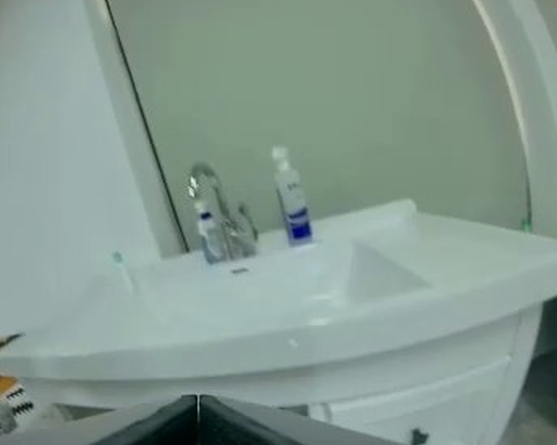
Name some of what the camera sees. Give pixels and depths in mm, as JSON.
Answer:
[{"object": "sink", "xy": [337, 288], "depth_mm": 568}, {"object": "bottle", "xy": [292, 201], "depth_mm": 604}, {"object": "tap", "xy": [229, 225], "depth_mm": 625}]

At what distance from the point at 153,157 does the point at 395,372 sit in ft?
3.042

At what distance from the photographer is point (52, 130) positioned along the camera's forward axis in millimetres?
633

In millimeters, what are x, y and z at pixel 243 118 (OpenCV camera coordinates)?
(-105, -356, 834)

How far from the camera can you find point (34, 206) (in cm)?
65.7

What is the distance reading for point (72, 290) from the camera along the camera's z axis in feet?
2.278

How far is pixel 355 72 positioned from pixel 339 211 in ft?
1.568

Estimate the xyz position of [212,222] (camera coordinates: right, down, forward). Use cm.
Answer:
(-16.6, -0.3, 62.0)

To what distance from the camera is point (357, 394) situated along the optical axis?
0.266 metres

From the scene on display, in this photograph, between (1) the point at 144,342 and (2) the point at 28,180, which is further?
(2) the point at 28,180

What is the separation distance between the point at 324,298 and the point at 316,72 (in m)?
0.729

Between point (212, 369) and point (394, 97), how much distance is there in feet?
3.198

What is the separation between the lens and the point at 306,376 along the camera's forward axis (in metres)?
0.256

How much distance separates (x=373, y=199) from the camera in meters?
0.877

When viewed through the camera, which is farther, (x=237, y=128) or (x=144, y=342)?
(x=237, y=128)

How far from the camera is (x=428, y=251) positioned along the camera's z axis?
405 mm

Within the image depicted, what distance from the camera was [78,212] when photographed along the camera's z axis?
2.198 feet
